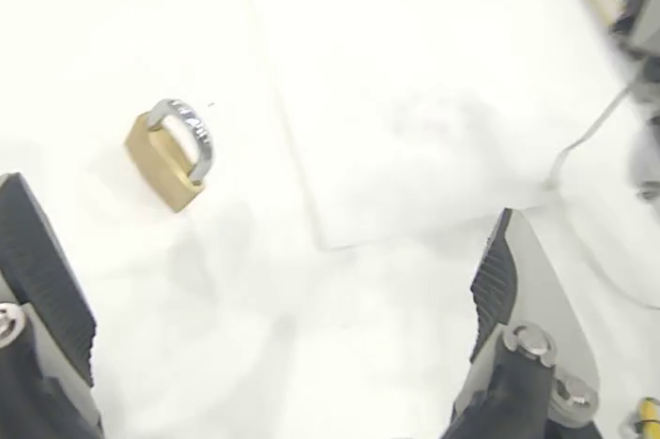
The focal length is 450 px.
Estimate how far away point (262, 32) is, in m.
0.299
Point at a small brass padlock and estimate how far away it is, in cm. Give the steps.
Position in the image: (164, 158)
Opposite edges: (144, 112), (203, 185)
Size in the image = sqrt((203 - 144)^2 + (185 - 112)^2) = 94 px
Real size: about 4.3 cm
Depth = focal length * real size / size in the image = 450 * 4.3 / 94 = 20.6 cm
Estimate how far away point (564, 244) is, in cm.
39.5
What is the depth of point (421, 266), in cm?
30.4
